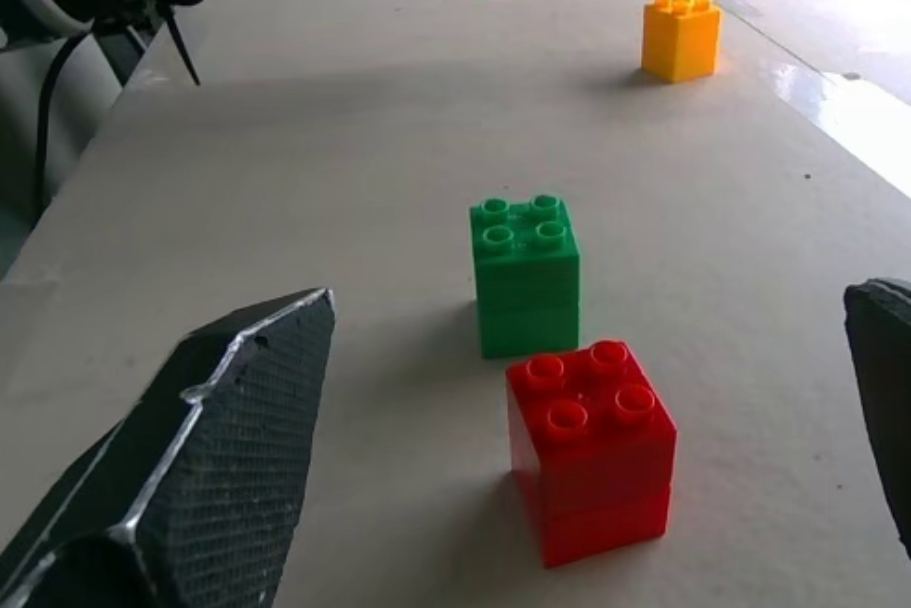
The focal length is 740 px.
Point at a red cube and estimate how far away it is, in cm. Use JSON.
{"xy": [592, 432], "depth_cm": 15.9}
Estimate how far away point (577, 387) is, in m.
0.17
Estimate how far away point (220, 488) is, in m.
0.07
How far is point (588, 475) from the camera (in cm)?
15.8
